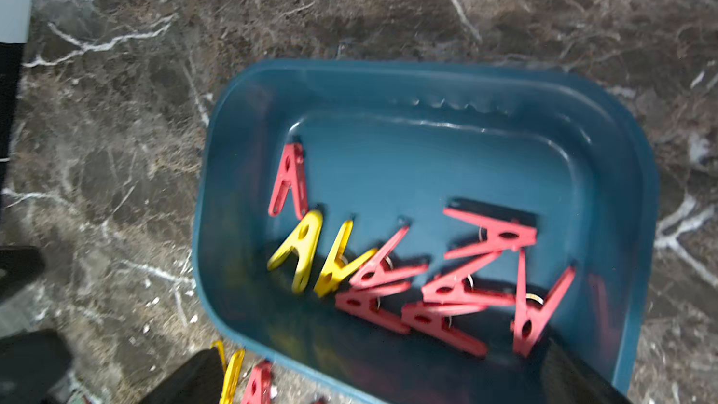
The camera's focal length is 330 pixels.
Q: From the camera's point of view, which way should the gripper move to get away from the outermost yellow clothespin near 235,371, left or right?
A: right
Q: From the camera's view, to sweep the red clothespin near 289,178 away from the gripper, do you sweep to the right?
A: no
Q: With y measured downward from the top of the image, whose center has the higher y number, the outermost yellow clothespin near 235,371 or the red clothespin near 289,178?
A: the outermost yellow clothespin
